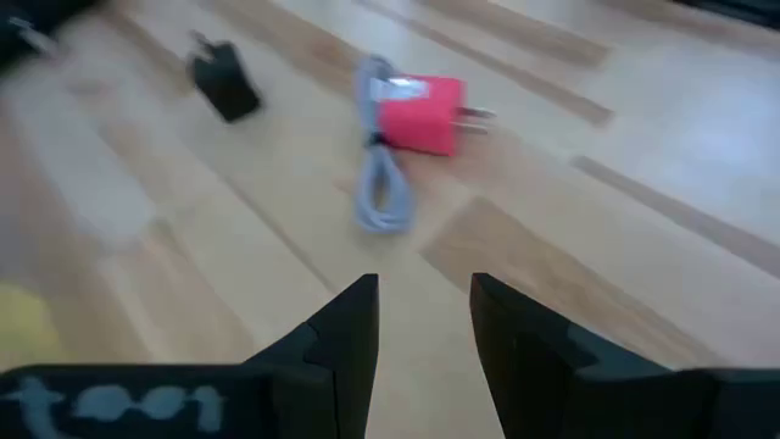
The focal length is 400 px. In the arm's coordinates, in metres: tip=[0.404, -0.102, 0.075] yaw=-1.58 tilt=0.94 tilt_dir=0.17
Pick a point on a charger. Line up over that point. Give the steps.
Charger: at (419, 94)
Where the gripper would land: (458, 359)
Gap right in the picture ≈ -0.005 m
Gap up in the picture ≈ 0.127 m
Picture right, in the arm's axes = (cos(yaw), sin(yaw)) = (cos(-1.58), sin(-1.58)) = (-0.009, -1.000)
Picture up, in the arm's axes = (-sin(yaw), cos(yaw)) = (1.000, -0.009)
Move = gap right * picture right + gap up * picture up = -0.005 * (-0.009, -1.000) + 0.127 * (1.000, -0.009) = (0.127, 0.004) m
Target = tip + move = (0.404, -0.102) + (0.127, 0.004) = (0.531, -0.098) m
Length of the move = sqrt(0.127^2 + 0.004^2) = 0.127 m
Lined up before the move (within 0.02 m)? 0.127 >= 0.02, so no
